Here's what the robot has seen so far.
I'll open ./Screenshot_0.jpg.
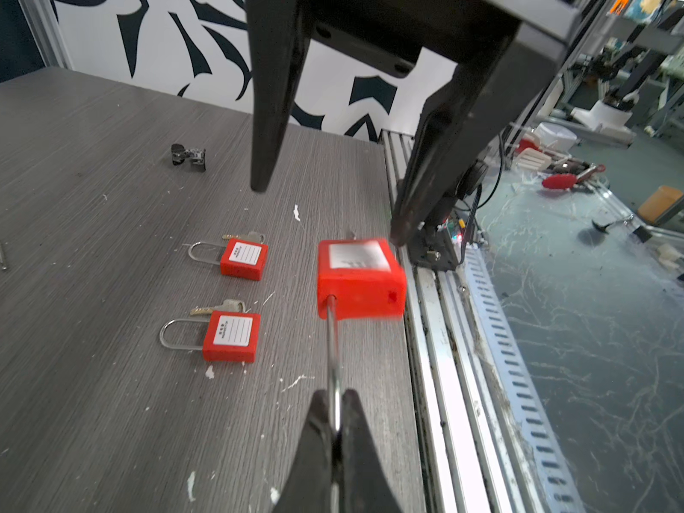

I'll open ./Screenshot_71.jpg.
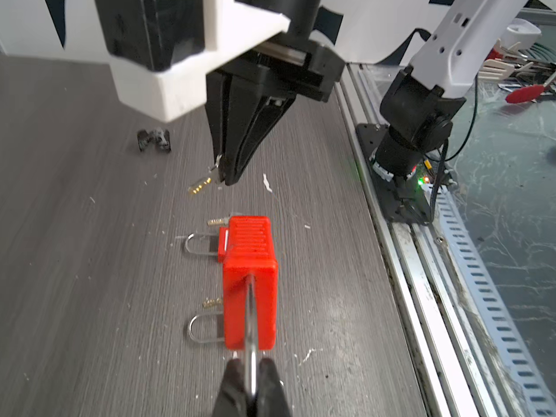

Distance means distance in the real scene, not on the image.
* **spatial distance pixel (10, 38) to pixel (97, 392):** 713 millimetres
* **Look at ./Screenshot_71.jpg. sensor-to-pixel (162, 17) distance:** 99 millimetres
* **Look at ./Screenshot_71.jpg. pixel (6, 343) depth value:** 275 millimetres
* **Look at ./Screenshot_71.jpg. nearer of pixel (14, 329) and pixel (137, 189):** pixel (14, 329)
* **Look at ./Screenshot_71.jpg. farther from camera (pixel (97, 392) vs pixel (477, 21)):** pixel (477, 21)
